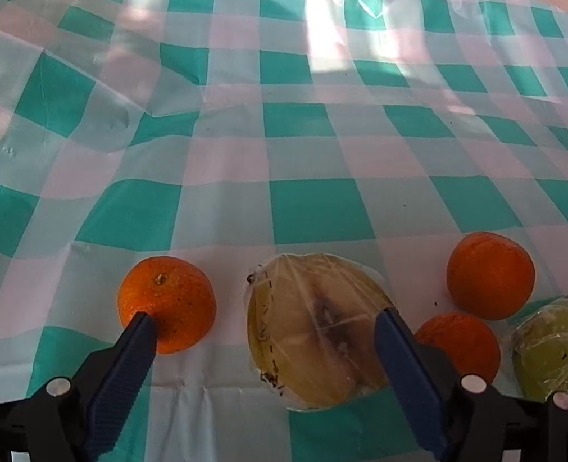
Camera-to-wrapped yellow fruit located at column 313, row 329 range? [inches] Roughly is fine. 4 inches
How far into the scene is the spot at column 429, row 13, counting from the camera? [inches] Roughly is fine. 15 inches
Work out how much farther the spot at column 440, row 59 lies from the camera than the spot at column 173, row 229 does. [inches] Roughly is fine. 8 inches
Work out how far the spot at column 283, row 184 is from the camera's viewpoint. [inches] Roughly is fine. 9 inches
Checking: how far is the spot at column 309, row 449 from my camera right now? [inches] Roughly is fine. 4 inches
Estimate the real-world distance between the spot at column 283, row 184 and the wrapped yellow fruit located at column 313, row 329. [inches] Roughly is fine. 5 inches
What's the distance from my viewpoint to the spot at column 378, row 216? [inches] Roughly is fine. 8 inches
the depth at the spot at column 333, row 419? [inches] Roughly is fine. 5 inches
